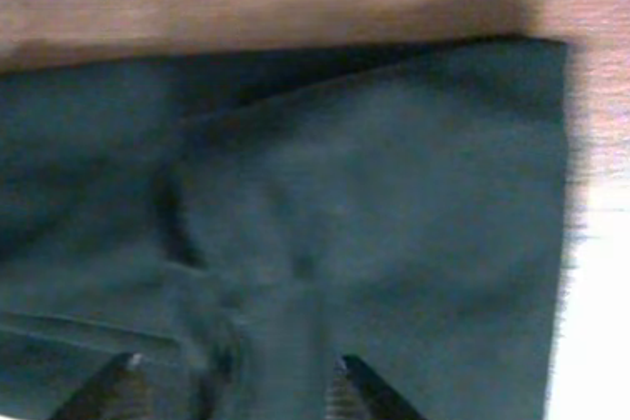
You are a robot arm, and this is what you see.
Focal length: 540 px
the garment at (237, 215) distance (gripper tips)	0.098 m
